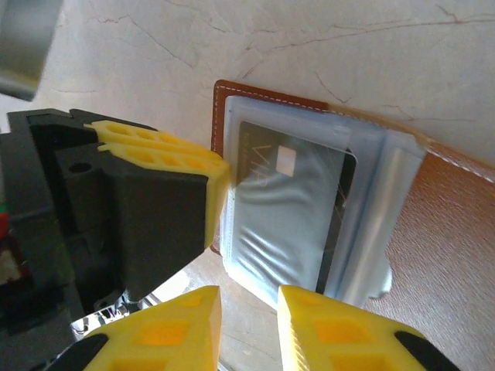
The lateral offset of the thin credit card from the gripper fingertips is 0.5 in right.
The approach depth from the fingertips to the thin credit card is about 2.0 in.
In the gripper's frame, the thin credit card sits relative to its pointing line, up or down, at 1.0 in up.
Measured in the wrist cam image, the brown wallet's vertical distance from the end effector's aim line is 0.1 in up.
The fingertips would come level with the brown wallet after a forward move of 0.8 in.
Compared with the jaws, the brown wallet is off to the right.
